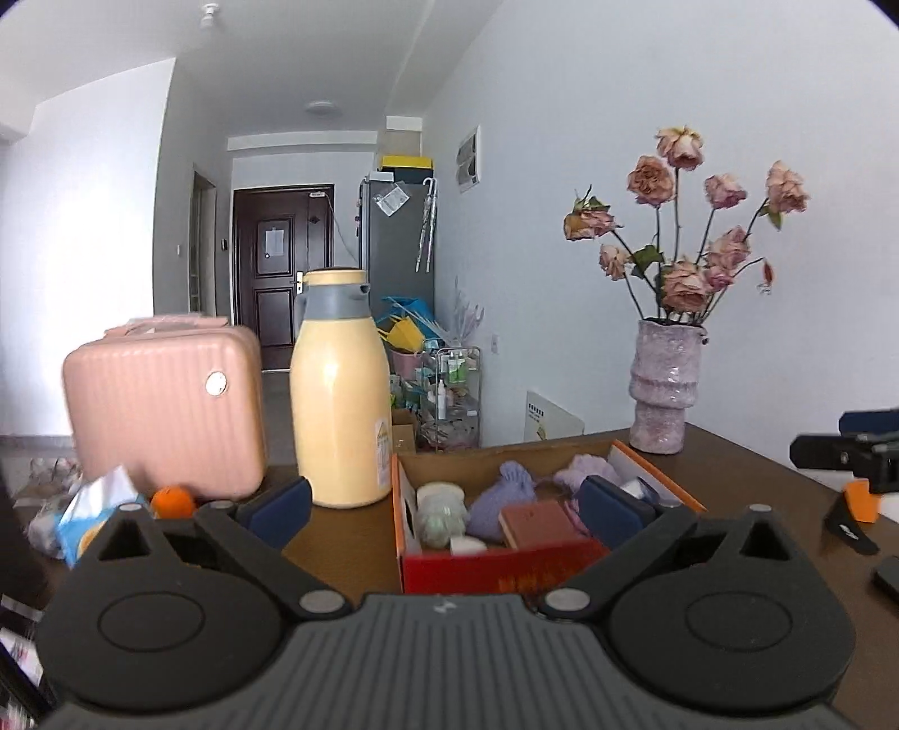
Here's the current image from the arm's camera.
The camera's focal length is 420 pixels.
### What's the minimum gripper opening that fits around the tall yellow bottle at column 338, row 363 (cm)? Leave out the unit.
13.3

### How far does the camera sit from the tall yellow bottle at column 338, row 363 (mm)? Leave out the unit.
514

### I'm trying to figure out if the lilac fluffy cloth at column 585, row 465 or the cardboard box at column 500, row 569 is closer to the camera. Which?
cardboard box

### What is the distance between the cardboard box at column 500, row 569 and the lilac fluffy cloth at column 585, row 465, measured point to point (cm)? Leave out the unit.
24.3

